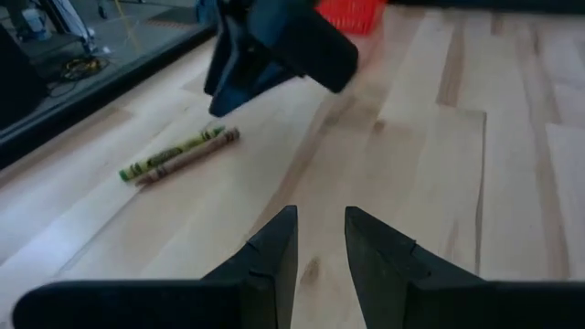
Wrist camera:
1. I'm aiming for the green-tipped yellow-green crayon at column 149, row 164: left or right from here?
left
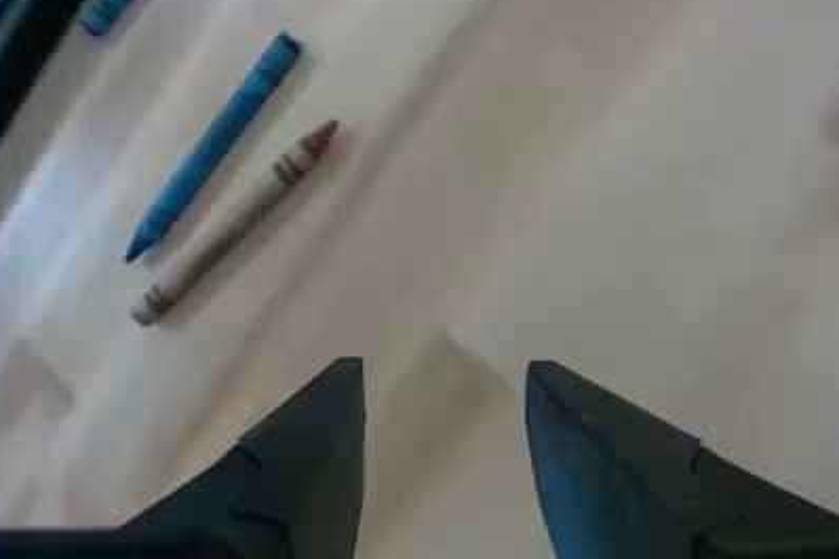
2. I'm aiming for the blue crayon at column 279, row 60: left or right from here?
left
